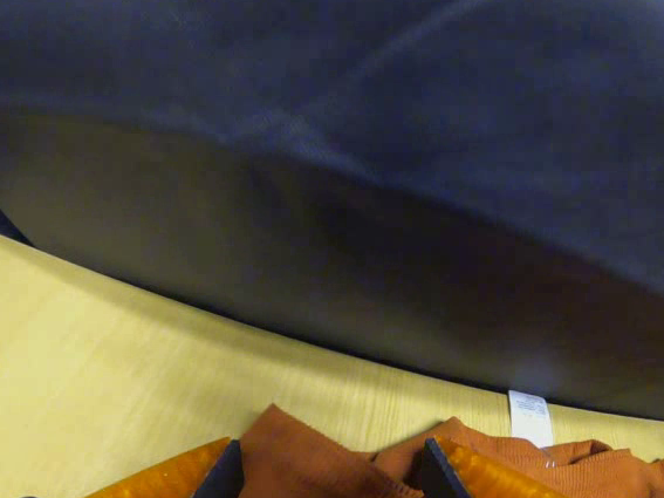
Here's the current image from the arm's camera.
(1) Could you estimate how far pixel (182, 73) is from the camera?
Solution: around 0.110 m
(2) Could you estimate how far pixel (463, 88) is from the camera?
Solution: around 0.099 m
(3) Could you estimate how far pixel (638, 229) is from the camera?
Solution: around 0.105 m
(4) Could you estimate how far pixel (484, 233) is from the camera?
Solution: around 0.127 m
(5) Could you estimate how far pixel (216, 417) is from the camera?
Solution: around 0.199 m
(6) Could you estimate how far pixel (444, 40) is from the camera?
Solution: around 0.091 m
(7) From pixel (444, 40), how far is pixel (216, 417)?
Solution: around 0.239 m
